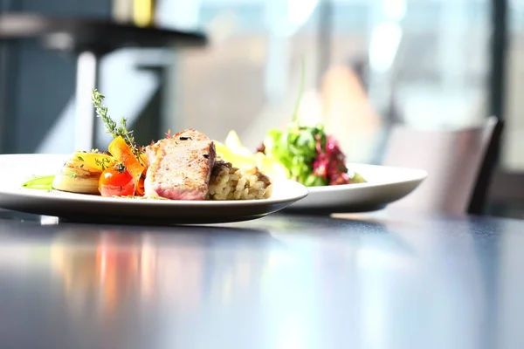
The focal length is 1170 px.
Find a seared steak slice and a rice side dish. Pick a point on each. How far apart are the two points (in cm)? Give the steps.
Seared steak slice: pixel (180, 167), depth ~ 89.5 cm
Rice side dish: pixel (238, 183), depth ~ 92.2 cm
Gap across the image ~ 4.6 cm
Depth gap = 92.2 - 89.5 = 2.7 cm
Straight-line distance = sqrt(gap across the image**2 + depth gap**2) = sqrt(4.6**2 + 2.7**2) = 5.3 cm
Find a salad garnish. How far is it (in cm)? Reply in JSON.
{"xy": [307, 151], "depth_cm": 110.9}
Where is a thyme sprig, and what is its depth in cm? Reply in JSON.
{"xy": [113, 124], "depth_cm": 95.9}
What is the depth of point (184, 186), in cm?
88.6
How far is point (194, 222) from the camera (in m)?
0.89
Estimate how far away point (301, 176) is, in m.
1.11
